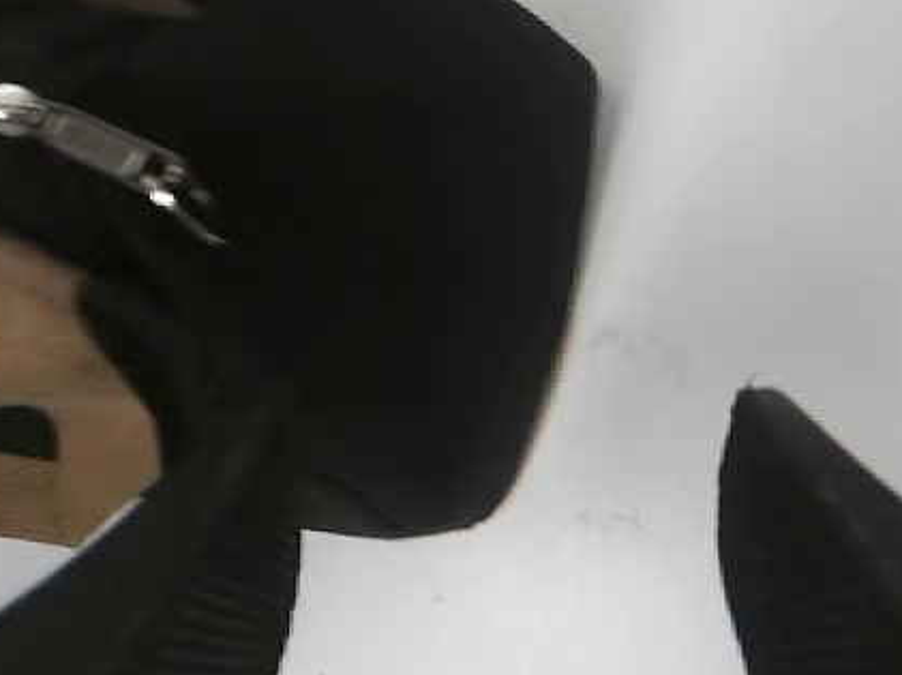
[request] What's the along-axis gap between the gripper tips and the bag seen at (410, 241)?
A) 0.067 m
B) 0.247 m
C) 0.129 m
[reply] C) 0.129 m
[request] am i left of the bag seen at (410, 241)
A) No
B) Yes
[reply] A) No
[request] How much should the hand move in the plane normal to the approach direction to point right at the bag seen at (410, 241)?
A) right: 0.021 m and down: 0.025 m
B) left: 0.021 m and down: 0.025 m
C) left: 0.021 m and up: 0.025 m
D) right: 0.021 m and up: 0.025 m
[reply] B) left: 0.021 m and down: 0.025 m
